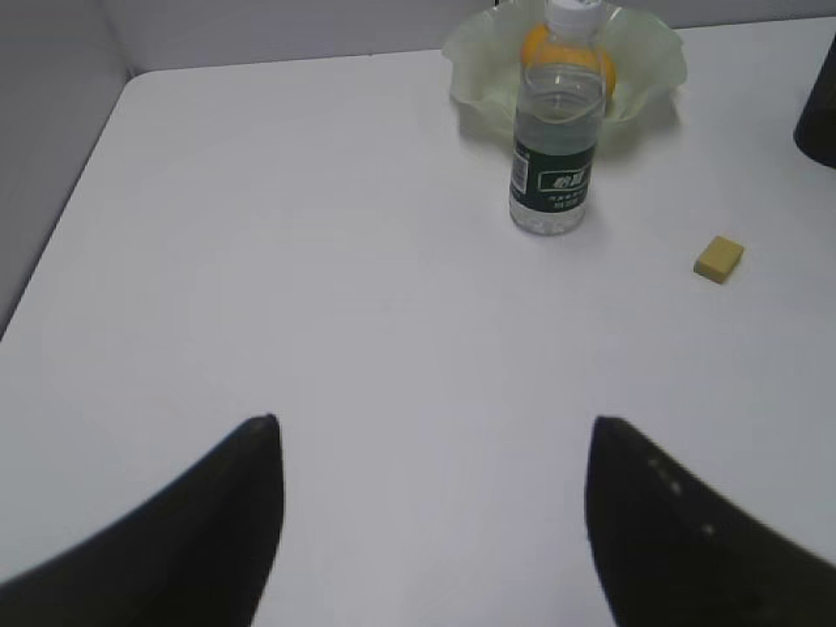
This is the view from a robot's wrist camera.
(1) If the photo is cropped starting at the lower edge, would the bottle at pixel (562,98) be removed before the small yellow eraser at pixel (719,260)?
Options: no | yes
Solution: no
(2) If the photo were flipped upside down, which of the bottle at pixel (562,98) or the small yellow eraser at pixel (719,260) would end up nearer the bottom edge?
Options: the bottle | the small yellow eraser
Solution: the bottle
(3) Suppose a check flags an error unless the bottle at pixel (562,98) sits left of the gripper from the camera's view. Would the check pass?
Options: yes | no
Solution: no
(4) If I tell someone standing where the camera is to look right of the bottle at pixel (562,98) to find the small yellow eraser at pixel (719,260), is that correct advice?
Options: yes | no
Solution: yes
